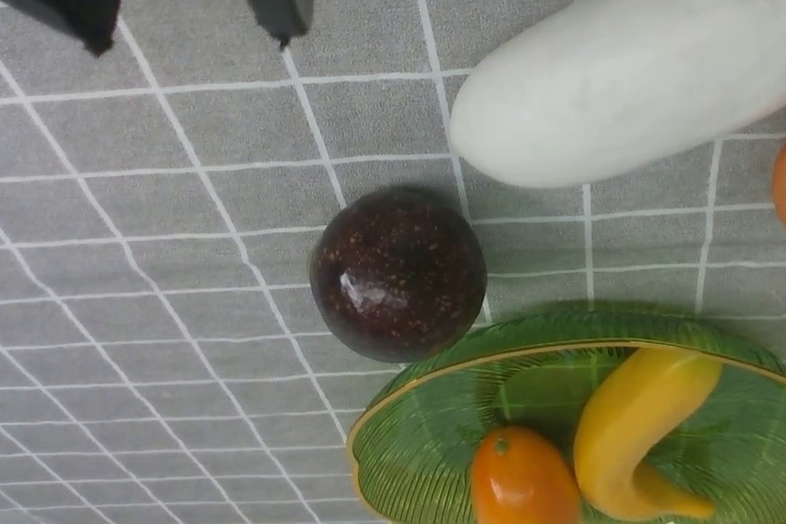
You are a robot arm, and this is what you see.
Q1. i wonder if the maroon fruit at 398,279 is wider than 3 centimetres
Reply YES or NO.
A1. YES

